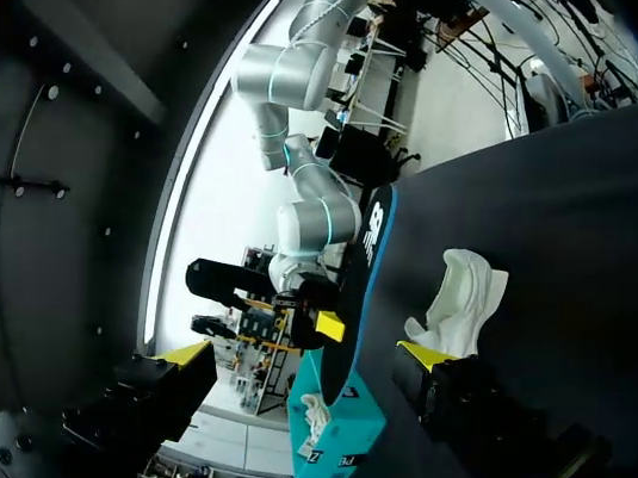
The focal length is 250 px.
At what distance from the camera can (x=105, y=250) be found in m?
2.380

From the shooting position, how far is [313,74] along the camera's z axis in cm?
37.2

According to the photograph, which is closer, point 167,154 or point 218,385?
point 167,154

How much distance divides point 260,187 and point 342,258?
147.6 centimetres

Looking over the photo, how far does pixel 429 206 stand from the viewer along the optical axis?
655 millimetres

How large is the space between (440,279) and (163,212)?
119.03 inches

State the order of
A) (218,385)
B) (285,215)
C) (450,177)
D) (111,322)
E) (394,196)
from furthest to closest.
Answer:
(218,385)
(111,322)
(450,177)
(285,215)
(394,196)

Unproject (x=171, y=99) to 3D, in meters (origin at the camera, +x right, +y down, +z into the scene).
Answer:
(-1.902, -1.869, 2.520)

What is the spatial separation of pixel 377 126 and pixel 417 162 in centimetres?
123.1

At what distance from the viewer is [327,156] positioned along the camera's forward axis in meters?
2.217

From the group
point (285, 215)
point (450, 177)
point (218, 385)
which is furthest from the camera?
point (218, 385)

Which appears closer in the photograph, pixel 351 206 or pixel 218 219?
pixel 351 206

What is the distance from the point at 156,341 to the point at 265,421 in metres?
2.040

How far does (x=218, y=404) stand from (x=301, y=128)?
4.040m

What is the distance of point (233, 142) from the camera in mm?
3100

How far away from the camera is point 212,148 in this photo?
10.031 feet

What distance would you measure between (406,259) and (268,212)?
2.731 metres

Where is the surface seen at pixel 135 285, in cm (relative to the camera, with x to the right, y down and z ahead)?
(-240.1, 58.6, 262.5)

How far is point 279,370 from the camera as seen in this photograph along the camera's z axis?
3.416m

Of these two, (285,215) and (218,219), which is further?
(218,219)

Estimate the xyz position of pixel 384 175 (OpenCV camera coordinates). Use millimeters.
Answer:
(688, -663, 2526)

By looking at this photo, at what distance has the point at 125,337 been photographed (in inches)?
103.74

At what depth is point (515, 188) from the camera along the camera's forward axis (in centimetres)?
35.8
